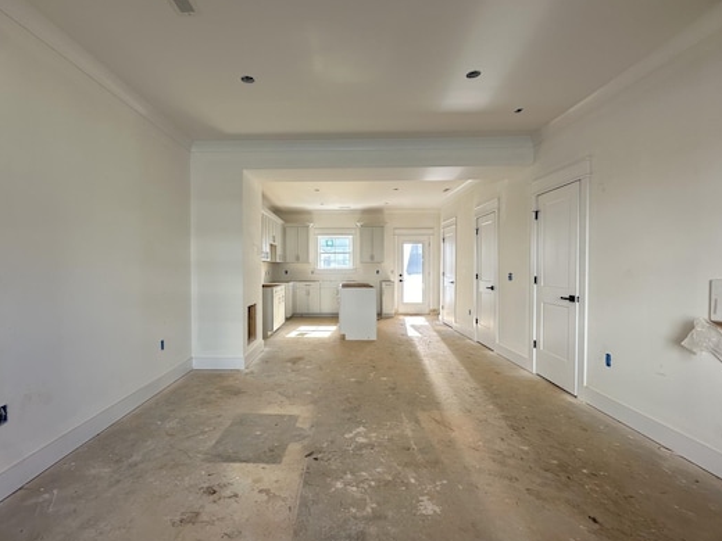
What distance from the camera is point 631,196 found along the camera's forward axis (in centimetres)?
277

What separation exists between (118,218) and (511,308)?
435 cm

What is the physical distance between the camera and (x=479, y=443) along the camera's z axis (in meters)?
2.43

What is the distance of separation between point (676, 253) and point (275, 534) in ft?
9.53

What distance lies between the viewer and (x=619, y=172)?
2867 mm

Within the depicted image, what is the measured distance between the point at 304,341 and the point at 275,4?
4454 mm

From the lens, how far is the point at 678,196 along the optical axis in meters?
2.42

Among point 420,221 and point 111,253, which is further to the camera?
point 420,221

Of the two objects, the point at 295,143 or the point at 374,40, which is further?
the point at 295,143

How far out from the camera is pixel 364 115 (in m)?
3.22

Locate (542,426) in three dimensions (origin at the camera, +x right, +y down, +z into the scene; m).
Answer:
(1.35, 1.19, 2.73)

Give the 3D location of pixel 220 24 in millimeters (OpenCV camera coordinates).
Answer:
(-849, -1465, 1959)

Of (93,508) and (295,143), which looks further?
(295,143)

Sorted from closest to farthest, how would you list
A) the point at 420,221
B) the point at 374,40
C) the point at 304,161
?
1. the point at 374,40
2. the point at 304,161
3. the point at 420,221

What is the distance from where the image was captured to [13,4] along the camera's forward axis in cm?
165

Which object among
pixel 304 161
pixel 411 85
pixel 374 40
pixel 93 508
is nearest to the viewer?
pixel 93 508

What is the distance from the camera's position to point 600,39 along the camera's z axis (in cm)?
231

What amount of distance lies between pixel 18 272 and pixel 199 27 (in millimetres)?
1756

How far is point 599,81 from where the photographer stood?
2818 millimetres

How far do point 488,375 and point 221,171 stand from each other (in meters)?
3.82

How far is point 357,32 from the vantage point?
6.90 feet

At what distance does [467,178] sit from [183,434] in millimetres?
4101

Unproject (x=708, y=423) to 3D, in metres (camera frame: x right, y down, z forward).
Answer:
(2.04, 0.91, 2.23)
